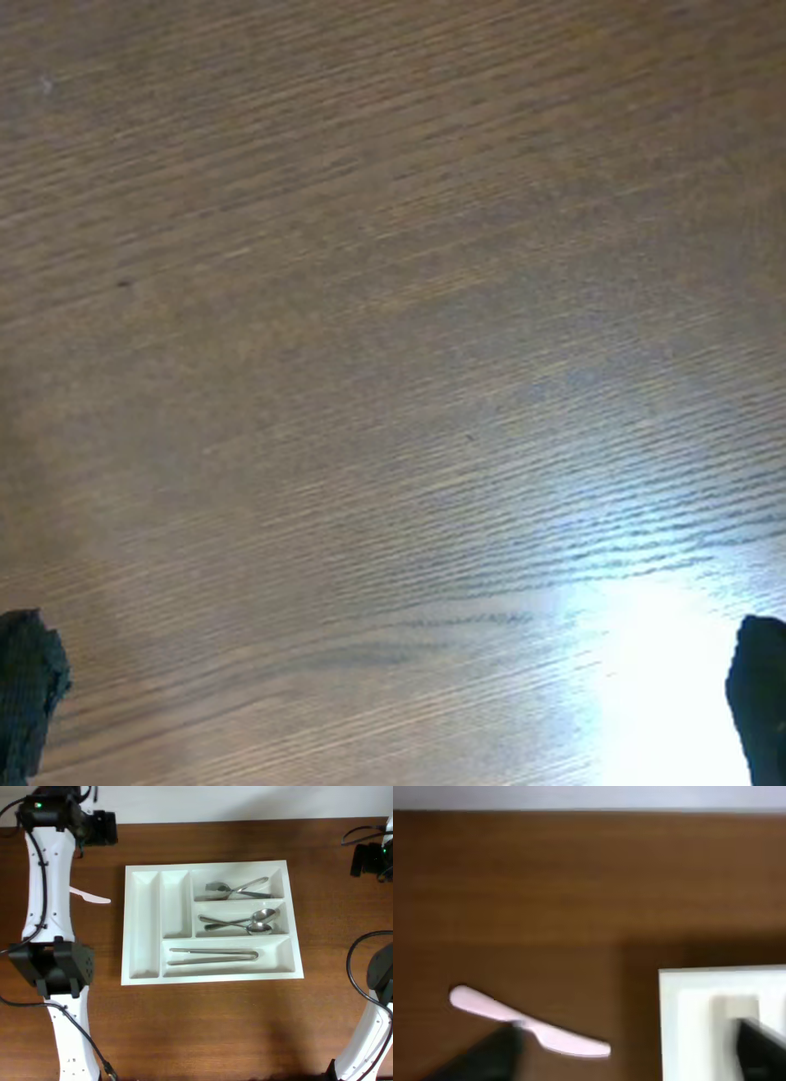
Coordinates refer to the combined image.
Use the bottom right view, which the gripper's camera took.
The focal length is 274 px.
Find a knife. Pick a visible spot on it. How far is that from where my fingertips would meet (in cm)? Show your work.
Where the fingertips would meet: at (626, 1033), depth: about 9.5 cm
Knife: at (527, 1025), depth: about 28.8 cm
Forward = object depth - fingertip depth = 28.8 - 9.5 = 19.3 cm
Right of the fingertips: about -10.7 cm
Down from the fingertips: about 6.0 cm
Total distance = sqrt(forward^2 + right^2 + down^2) = sqrt(19.3^2 + (-10.7)^2 + 6.0^2) = 22.9 cm
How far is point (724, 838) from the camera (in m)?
0.319
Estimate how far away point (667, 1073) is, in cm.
24.8
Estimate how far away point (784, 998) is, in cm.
29.5
